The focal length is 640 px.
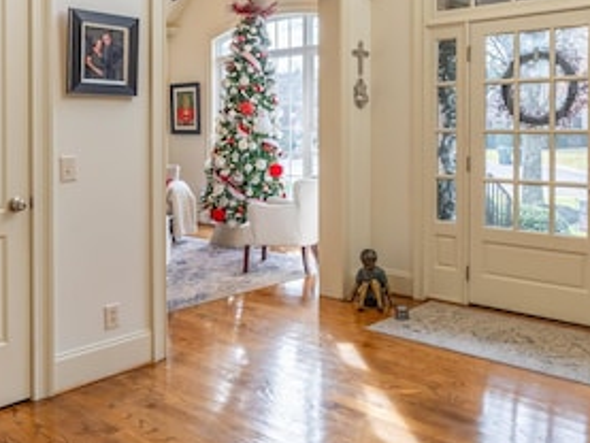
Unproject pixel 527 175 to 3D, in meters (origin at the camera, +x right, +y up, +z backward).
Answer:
(1.54, 0.31, -4.12)

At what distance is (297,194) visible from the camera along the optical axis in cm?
574

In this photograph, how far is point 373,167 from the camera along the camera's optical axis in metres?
4.88

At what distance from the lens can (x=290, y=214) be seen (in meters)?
5.60

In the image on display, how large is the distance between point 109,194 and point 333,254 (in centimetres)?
196

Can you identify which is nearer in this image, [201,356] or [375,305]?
[201,356]

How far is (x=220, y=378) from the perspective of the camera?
11.0ft

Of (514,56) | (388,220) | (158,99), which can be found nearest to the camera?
(158,99)

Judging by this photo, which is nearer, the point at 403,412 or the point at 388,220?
the point at 403,412

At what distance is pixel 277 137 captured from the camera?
23.2 ft

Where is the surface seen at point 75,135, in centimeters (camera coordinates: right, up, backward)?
(-105, 43, -314)

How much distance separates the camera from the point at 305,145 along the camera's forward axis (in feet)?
25.3

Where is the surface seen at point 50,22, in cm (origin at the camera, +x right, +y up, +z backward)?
(-113, 93, -296)

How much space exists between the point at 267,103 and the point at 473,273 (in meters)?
3.20

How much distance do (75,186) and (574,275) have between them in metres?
2.98

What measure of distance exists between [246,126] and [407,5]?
2550 mm

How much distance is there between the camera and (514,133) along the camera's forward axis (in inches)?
162

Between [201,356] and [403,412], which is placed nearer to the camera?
[403,412]

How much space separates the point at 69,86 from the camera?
3.04 metres

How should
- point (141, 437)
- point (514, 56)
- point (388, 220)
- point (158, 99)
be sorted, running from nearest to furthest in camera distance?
point (141, 437), point (158, 99), point (514, 56), point (388, 220)

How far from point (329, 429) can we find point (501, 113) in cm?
244

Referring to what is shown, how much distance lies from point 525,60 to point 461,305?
1730mm

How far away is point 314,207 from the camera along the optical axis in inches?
232
